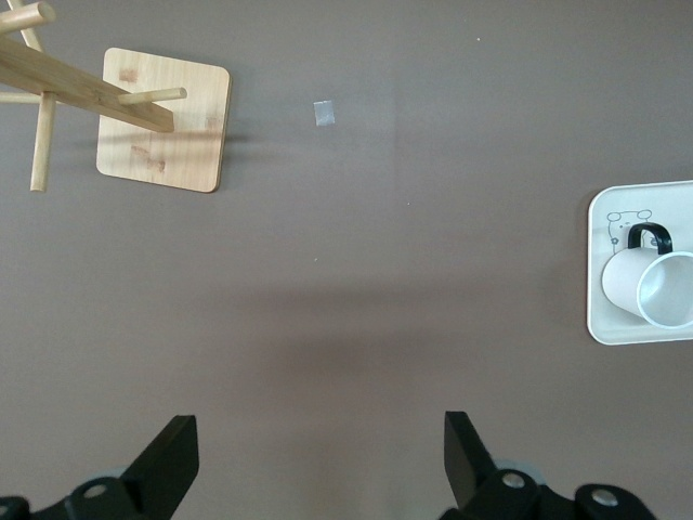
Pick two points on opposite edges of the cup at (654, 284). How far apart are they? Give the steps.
Real size ~ 8.6 cm
Opposite edges: (638, 315), (673, 249)
Size in the image = sqrt((673 - 638)**2 + (315 - 249)**2) = 75 px
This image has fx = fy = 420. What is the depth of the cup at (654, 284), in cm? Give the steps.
Distance from the camera = focal length * real size / size in the image = 420 * 8.6 / 75 = 48.2 cm
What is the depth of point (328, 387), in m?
0.60
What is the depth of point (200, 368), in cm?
59.4
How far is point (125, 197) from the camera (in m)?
0.56
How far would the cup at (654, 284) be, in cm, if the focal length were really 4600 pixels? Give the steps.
Distance from the camera = focal length * real size / size in the image = 4600 * 8.6 / 75 = 527.5 cm
